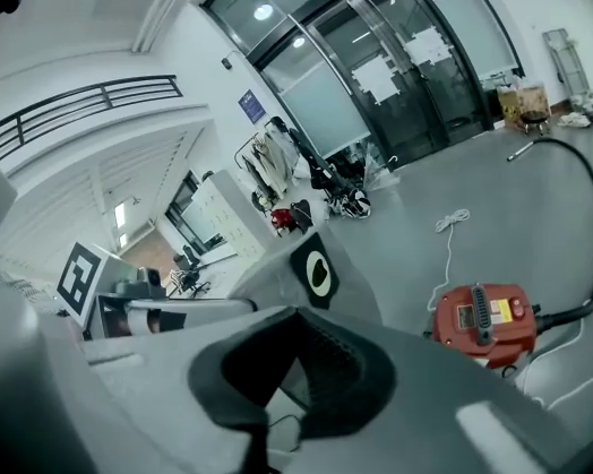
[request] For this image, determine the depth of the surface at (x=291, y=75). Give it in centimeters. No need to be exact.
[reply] I'd estimate 195 cm.
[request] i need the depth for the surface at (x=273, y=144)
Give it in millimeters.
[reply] About 1947 mm.
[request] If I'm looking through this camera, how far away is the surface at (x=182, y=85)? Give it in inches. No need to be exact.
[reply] 83 in from the camera.
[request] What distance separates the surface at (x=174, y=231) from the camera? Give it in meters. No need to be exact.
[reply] Estimated at 5.70 m.
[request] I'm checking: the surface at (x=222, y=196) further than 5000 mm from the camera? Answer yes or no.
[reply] No.
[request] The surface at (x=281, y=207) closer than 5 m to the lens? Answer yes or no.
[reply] Yes.
